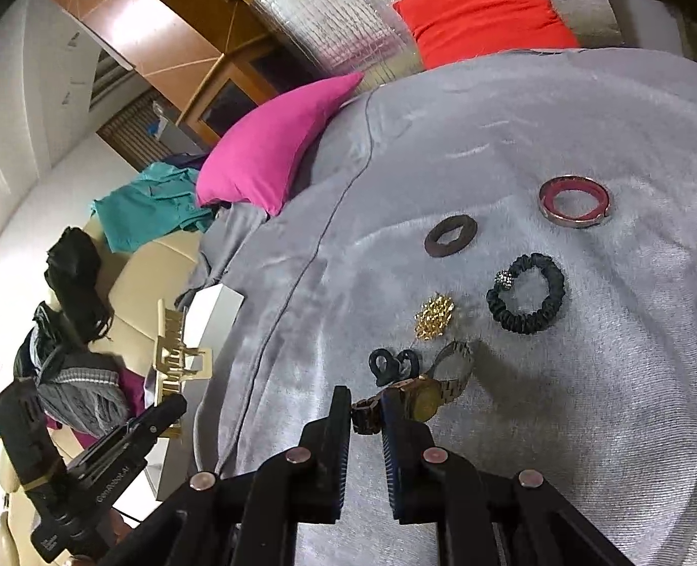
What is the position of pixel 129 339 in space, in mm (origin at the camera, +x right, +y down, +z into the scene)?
(-586, 133, 673)

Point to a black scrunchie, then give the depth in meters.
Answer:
(526, 294), 0.181 meters

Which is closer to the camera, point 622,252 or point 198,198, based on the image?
point 622,252

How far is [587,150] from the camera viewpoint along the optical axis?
212mm

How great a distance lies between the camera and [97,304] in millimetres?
665

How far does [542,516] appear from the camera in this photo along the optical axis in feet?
0.149

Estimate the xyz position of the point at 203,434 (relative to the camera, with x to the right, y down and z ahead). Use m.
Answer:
(-0.183, 0.182, 0.324)

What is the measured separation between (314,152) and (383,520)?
2.185 feet

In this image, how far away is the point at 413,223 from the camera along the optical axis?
0.312 m

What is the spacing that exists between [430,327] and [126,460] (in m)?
0.225

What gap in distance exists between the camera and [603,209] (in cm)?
16.6

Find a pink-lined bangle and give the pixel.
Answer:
[575,200]

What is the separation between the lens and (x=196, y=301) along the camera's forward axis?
51.0 cm

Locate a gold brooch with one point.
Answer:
(435, 317)

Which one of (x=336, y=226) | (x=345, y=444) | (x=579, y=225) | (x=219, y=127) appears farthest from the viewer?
(x=219, y=127)

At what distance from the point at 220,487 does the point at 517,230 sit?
0.243m

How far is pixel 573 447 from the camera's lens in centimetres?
10.9

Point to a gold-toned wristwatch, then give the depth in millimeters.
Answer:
(427,398), 135 millimeters

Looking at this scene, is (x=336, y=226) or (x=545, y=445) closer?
(x=545, y=445)

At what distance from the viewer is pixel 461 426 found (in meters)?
0.160

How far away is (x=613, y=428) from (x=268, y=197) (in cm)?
61.2

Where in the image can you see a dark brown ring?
[450, 242]

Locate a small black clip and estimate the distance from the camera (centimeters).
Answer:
[392, 362], 21.0 centimeters
